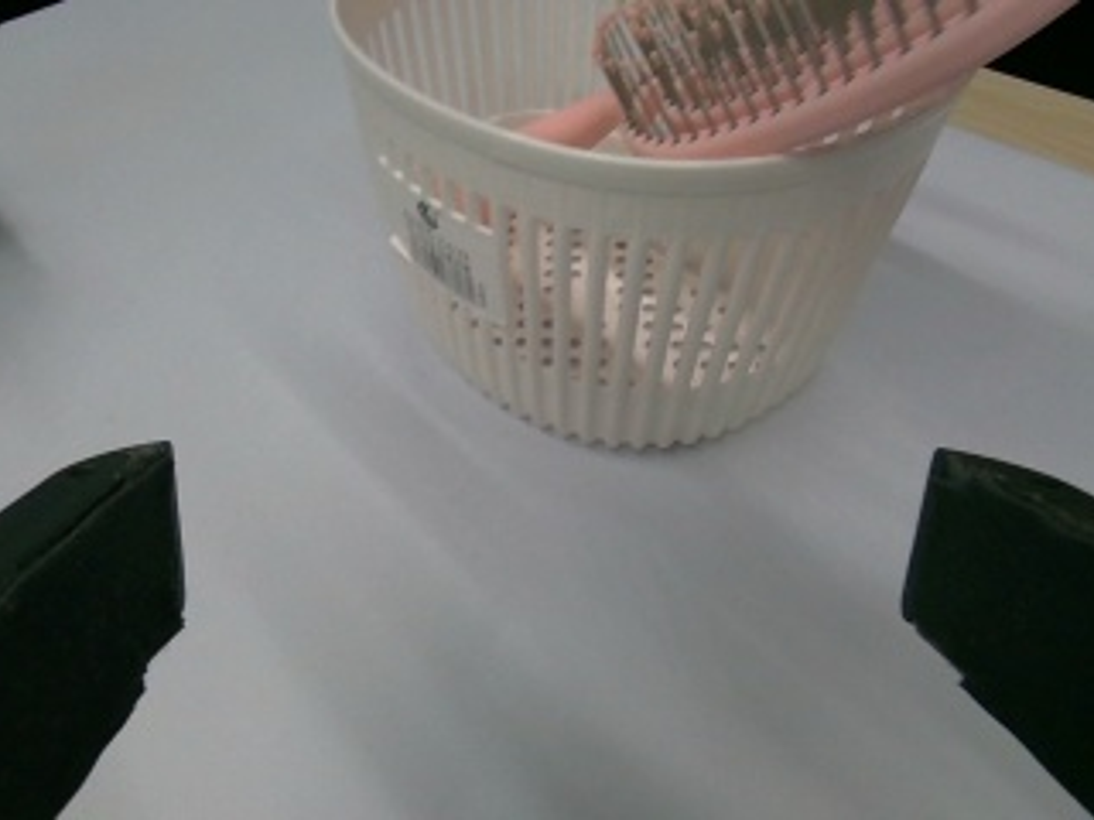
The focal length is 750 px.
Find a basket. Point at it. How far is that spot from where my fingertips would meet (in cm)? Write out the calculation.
Where the fingertips would meet: at (526, 453), depth ≈ 11.2 cm
Basket: at (630, 285), depth ≈ 16.3 cm
Ahead = object depth - fingertip depth = 16.3 - 11.2 = 5.1 cm
Right of the fingertips ≈ 2.7 cm
Down from the fingertips ≈ -3.4 cm
Total distance = √(ahead² + right² + down²) = √(5.1² + 2.7² + (-3.4)²) = 6.7 cm
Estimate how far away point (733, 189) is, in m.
0.141
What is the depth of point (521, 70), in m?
0.267
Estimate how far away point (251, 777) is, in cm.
17.3
